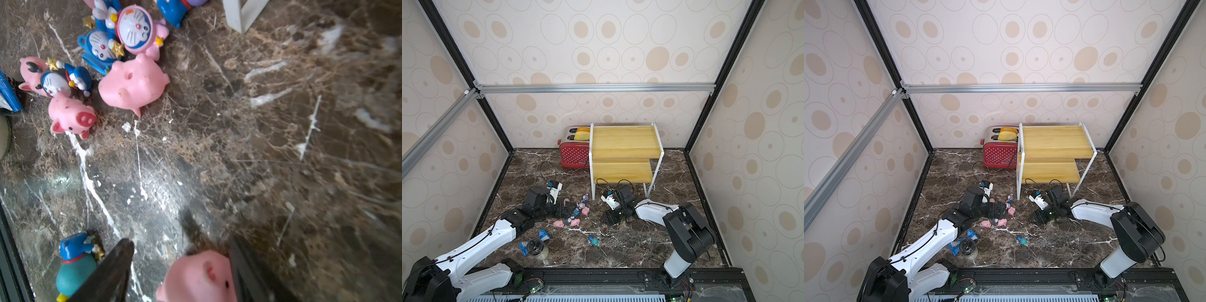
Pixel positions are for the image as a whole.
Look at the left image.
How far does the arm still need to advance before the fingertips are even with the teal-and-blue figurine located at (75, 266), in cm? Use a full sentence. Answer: Projected onto the approach axis, the distance from the fingertips to the teal-and-blue figurine located at (75, 266) comes to 2.1 cm.
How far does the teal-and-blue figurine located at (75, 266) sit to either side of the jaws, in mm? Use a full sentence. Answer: Lining my fingers up with the teal-and-blue figurine located at (75, 266) takes a sideways move of 89 mm left.
